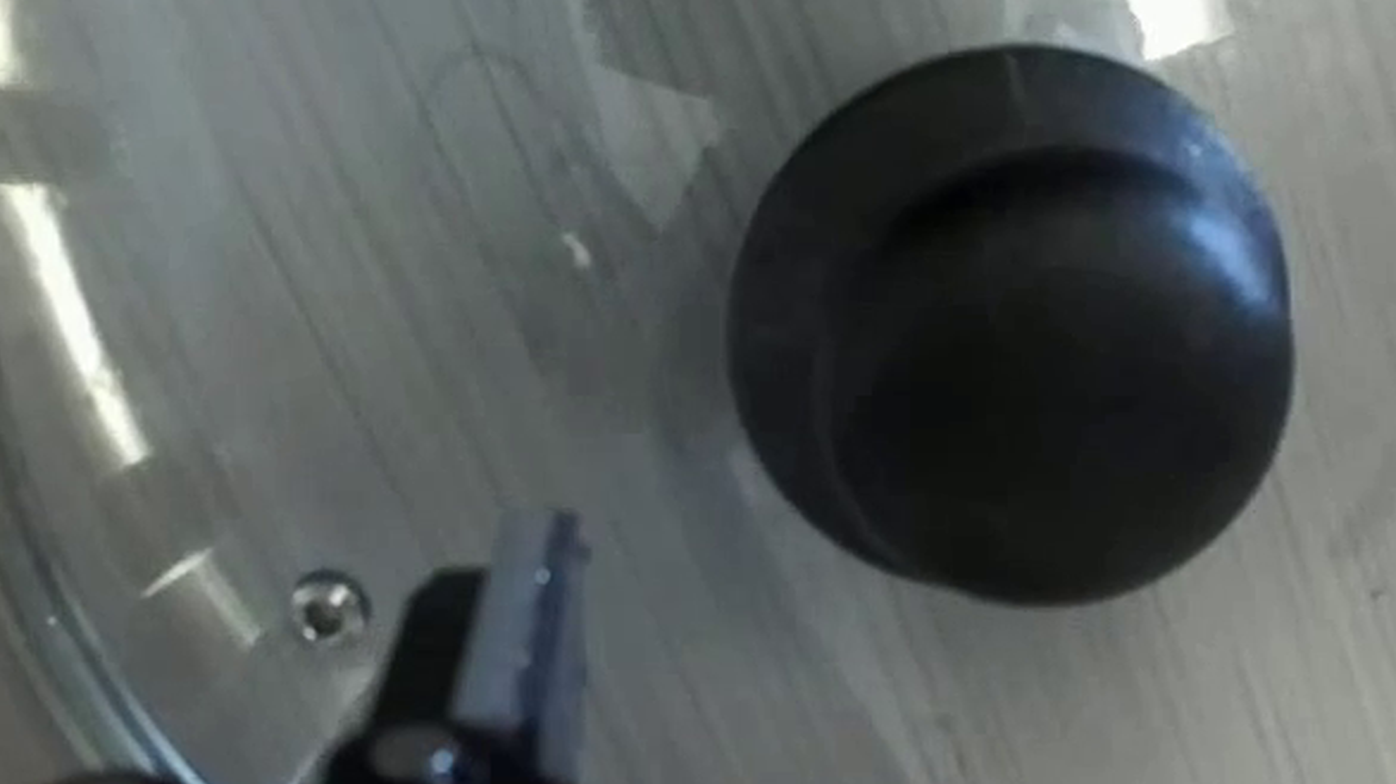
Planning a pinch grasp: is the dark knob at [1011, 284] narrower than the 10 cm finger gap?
yes
